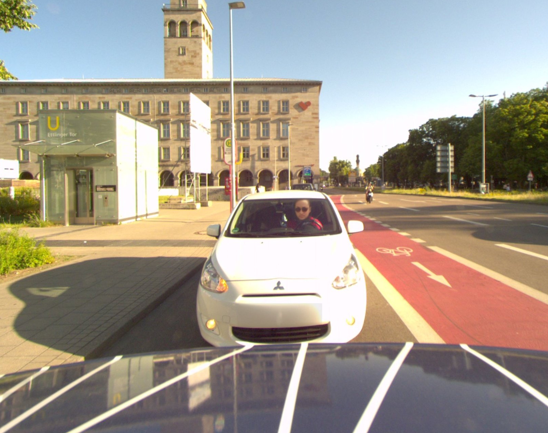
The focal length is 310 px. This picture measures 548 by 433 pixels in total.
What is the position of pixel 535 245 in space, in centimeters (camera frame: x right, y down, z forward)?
(655, 72, 719)

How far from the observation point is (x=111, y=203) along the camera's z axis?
12010 millimetres

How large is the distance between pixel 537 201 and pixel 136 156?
21.2 meters

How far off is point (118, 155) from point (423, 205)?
17767 mm

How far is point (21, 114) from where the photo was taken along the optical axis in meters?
58.5

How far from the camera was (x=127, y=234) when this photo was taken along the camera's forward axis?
34.7ft

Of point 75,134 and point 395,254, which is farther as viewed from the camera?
point 75,134

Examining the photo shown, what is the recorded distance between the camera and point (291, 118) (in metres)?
54.3

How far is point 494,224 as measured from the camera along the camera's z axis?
10.6 metres

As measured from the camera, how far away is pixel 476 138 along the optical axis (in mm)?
57001

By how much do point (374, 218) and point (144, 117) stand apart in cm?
5390

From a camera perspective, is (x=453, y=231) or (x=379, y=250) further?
(x=453, y=231)

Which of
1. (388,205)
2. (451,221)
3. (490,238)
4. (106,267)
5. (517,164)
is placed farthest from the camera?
(517,164)

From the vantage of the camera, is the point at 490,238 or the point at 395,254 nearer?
the point at 395,254

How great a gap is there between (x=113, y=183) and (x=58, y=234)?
7.63 ft

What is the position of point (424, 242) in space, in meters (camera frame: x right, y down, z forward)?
(4.14, 0.70, 8.20)

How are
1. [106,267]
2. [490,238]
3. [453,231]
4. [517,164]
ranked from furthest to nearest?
[517,164], [453,231], [490,238], [106,267]

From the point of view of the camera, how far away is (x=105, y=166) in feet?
39.0

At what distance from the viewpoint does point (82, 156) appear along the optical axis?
11.8 metres

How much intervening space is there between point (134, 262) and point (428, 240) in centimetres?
745

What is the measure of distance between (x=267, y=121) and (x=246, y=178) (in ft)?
38.5

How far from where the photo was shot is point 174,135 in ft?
186

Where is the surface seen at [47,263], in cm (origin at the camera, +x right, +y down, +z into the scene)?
(-442, 89, 676)
